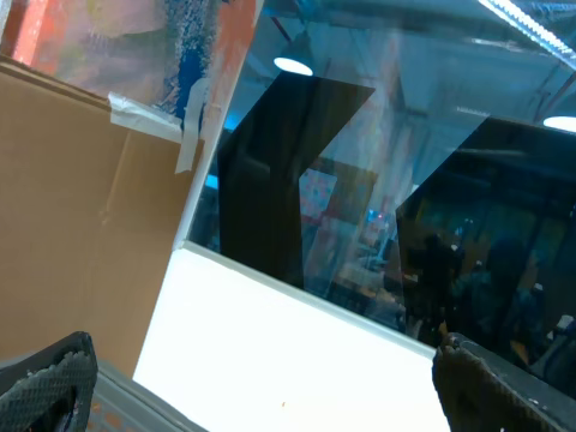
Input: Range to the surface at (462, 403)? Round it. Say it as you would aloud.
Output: Nine centimetres.
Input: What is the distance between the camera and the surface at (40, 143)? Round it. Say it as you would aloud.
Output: Fifty centimetres.
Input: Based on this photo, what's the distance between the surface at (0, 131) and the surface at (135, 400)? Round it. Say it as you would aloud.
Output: Thirty-six centimetres.
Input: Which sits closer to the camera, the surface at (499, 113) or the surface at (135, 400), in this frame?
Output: The surface at (135, 400).
